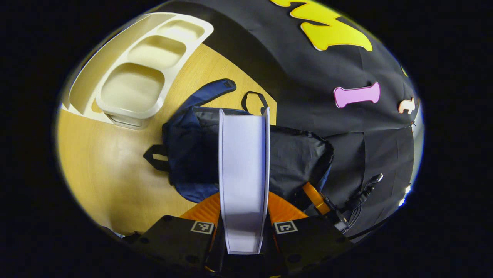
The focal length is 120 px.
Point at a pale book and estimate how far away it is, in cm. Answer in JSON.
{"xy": [242, 166], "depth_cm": 9.5}
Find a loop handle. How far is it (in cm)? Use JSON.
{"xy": [254, 102], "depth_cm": 50.7}
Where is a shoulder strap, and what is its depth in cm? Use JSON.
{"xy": [208, 90], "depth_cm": 32.3}
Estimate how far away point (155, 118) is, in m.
0.225
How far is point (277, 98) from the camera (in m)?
0.643
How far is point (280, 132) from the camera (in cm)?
28.0
